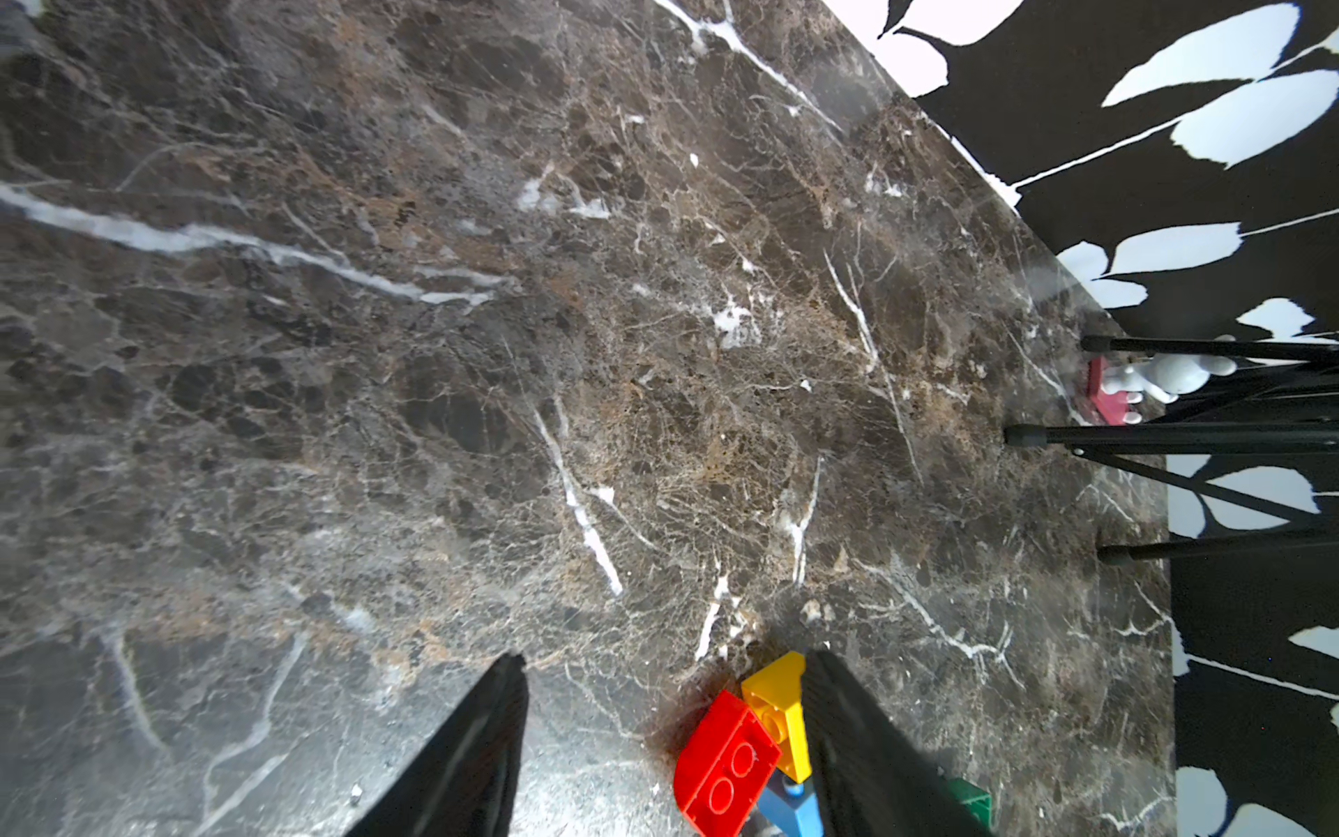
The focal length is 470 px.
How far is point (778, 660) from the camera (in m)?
0.25
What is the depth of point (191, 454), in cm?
14.4
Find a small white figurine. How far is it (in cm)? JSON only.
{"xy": [1169, 376], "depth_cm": 43.9}
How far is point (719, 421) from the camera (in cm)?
24.7
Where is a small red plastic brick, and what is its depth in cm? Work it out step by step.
Position in the image: (727, 762)
Opposite edges: (685, 746), (762, 790)
Apparent size = √((762 - 685)² + (790 - 746)²) = 89 px
Physical size ≈ 3.9 cm
Distance = focal length × physical size / apparent size = 470 × 3.9 / 89 = 20.6 cm
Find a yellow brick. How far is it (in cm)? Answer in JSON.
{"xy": [774, 687], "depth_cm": 23.0}
